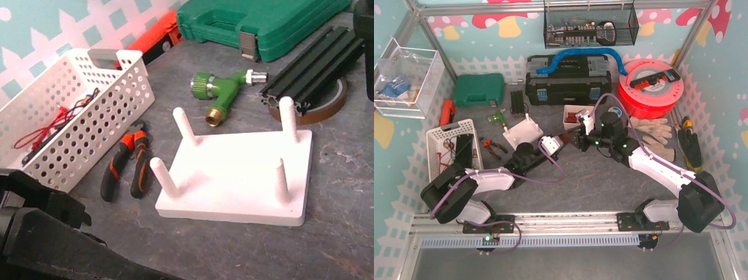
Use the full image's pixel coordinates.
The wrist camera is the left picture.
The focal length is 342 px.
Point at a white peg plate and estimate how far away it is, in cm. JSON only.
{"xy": [237, 178], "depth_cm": 37.6}
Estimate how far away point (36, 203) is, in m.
0.16
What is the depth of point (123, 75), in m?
0.50
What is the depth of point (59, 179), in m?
0.48
